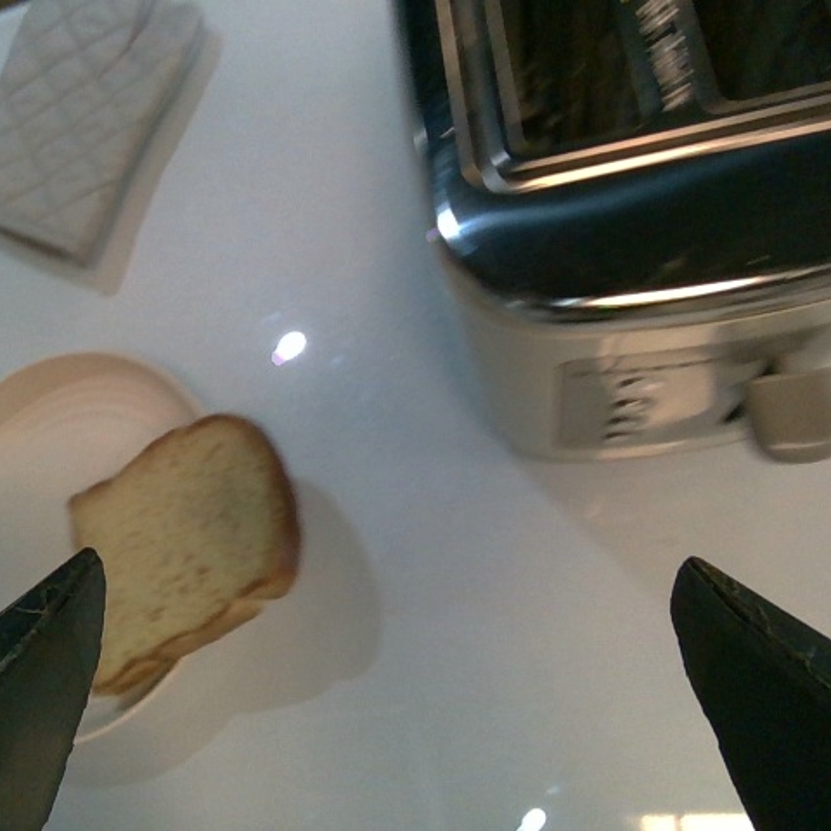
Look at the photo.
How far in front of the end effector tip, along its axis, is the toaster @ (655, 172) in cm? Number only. 11.7
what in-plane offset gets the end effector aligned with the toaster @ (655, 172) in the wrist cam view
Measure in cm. right by 7.8; up by 3.6
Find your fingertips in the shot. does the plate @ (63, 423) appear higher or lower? higher
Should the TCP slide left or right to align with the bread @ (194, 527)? left
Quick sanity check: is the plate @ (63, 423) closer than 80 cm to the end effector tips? yes
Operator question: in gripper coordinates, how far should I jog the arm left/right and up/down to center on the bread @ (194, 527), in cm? left by 7.6; down by 14.5
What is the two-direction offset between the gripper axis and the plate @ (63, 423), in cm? left by 18.0; down by 15.0
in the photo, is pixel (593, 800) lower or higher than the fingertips lower
